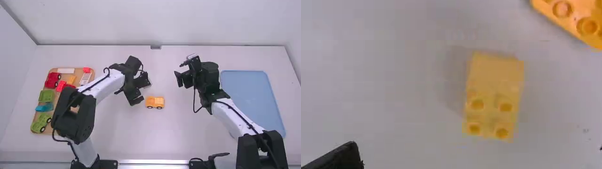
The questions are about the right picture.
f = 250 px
* **fingertips → the small loose yellow block near (493, 95):** 5.8 centimetres.
